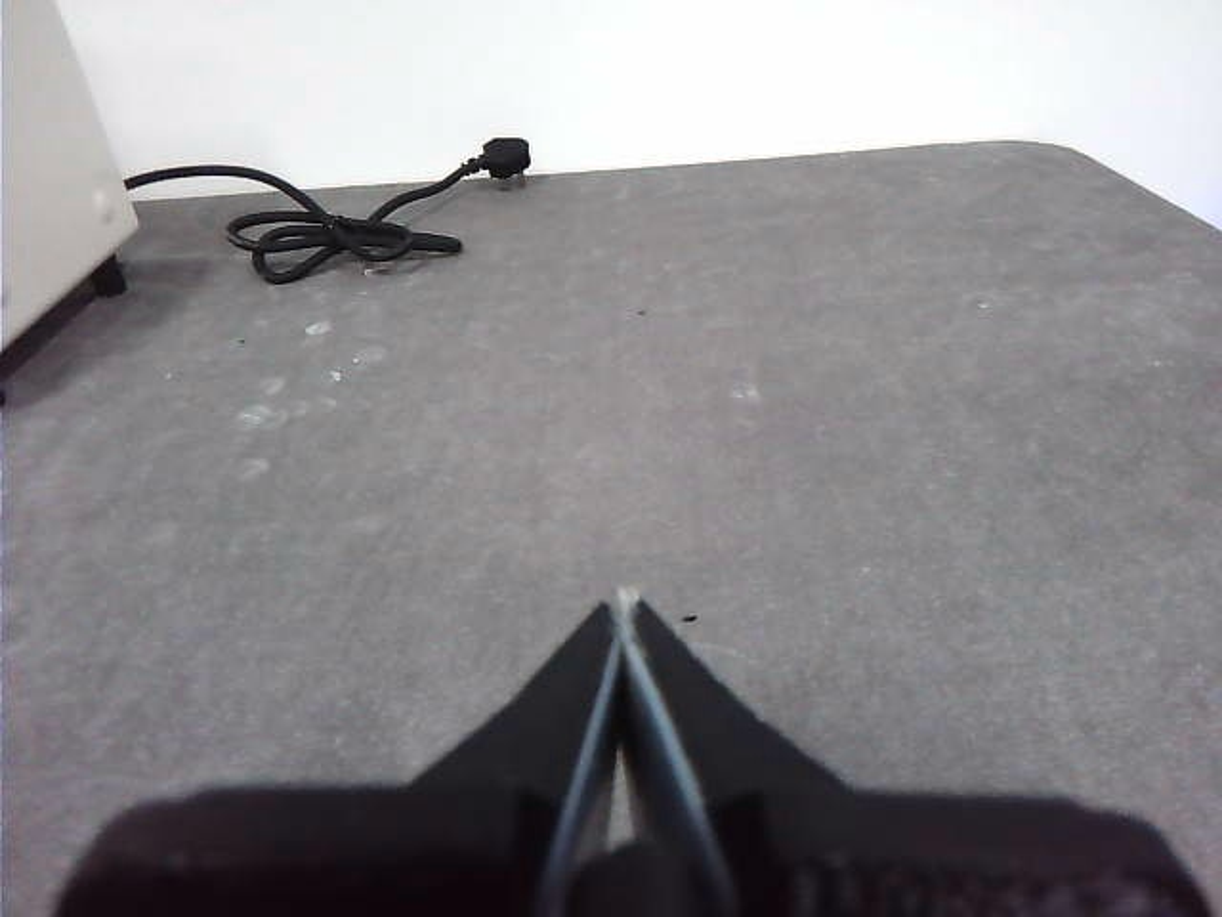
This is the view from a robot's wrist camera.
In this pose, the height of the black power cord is 3.0cm.
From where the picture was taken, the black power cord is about 56.1cm away.
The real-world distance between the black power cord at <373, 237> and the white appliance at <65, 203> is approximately 16.8cm.
